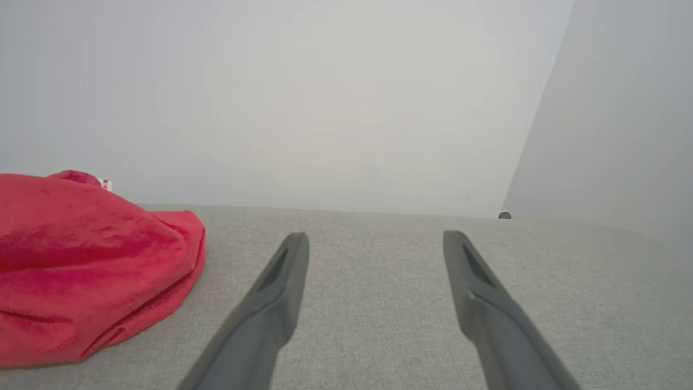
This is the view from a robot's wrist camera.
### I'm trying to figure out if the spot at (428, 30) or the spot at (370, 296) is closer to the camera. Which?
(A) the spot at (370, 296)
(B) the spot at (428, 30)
(A)

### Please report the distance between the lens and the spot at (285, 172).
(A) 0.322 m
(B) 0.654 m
(B)

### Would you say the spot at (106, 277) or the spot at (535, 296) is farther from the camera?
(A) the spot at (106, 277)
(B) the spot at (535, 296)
(B)

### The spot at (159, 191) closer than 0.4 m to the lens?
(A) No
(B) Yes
(A)

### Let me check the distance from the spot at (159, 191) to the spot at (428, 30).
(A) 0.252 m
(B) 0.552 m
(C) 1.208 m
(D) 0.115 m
(B)

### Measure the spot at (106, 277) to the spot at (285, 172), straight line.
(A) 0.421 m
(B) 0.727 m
(A)

